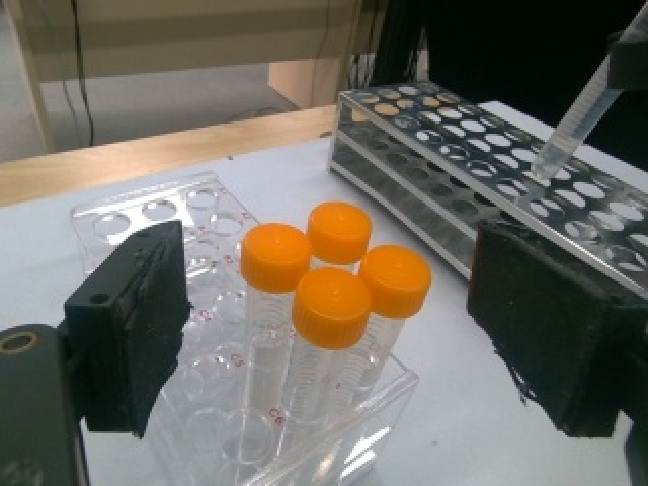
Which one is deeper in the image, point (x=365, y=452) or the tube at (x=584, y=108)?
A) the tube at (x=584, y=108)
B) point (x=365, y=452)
A) the tube at (x=584, y=108)
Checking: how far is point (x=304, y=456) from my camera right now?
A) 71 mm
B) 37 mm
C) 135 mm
C) 135 mm
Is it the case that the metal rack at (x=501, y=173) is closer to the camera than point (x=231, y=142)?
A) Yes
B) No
A) Yes
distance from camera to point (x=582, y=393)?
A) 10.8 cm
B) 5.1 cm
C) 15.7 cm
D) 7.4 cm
D) 7.4 cm
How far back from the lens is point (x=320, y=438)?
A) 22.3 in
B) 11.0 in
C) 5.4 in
C) 5.4 in
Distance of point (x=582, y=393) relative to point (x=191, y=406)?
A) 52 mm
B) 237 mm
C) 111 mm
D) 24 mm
C) 111 mm
